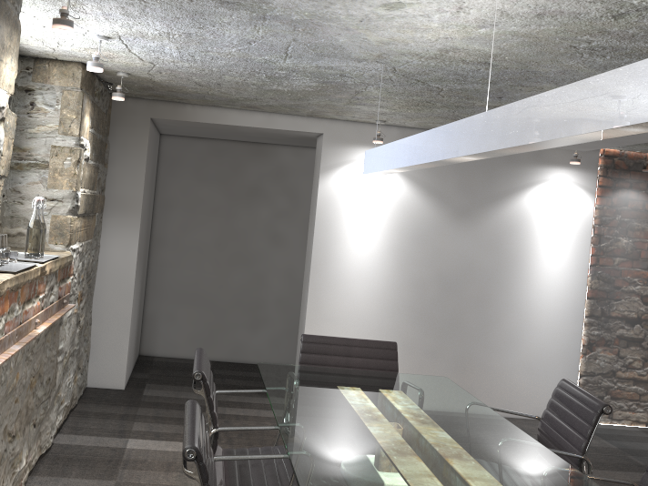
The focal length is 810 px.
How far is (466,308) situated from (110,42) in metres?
3.58

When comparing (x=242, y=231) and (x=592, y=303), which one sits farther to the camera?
(x=242, y=231)

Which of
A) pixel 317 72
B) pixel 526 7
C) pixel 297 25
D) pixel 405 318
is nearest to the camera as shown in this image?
pixel 526 7

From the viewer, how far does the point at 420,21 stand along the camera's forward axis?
291cm

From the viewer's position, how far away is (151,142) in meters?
6.22

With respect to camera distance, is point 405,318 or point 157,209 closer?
point 405,318

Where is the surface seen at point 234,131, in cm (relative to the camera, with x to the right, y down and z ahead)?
(-72, -90, 645)

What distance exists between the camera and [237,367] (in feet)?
23.7

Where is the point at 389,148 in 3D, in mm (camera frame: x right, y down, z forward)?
(268, -384, 3293)

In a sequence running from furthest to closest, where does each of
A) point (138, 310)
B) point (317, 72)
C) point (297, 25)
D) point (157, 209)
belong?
point (157, 209) > point (138, 310) > point (317, 72) > point (297, 25)

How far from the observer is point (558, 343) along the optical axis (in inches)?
252

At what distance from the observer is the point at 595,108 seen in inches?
62.2

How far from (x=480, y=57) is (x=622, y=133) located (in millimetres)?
1965

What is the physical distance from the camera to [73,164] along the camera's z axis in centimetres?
450

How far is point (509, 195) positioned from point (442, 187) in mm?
529

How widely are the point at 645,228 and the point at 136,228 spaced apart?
11.8 ft

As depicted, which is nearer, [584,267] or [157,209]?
[584,267]

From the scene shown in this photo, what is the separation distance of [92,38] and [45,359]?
1630 millimetres

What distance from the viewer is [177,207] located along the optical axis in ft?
23.8

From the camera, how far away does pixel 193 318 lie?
7333 mm

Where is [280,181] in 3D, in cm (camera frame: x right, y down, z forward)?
(-40, -57, 739)

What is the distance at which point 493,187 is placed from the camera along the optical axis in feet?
20.6

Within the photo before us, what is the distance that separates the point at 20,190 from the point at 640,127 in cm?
373
